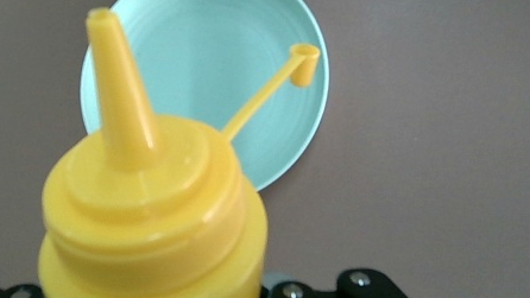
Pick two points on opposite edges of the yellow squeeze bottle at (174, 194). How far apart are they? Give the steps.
True size ≈ 4.9 cm
Endpoints: (44, 186), (260, 200)
Size in pixels = sqrt((260 - 44)^2 + (200 - 186)^2) = 216 px
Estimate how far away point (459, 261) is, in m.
0.314
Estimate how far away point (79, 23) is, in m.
0.422
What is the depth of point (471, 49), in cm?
34.5
